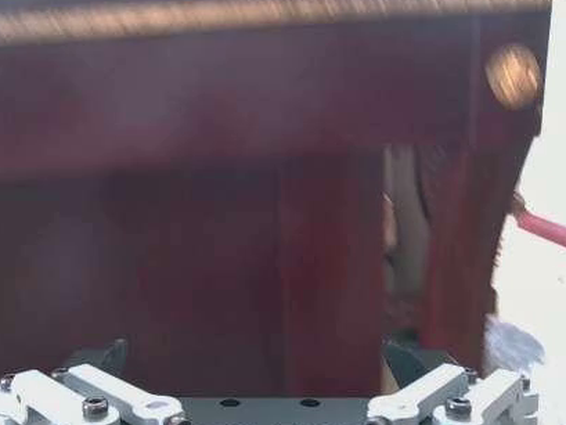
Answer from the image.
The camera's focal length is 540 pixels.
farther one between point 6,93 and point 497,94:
Point 497,94.
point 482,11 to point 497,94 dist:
0.070 m.
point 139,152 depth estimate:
0.438 m.
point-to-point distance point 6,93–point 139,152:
0.113 m.
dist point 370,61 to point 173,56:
0.159 m.
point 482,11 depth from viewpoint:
0.457 m.
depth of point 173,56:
0.423 m.
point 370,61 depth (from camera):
0.452 m.
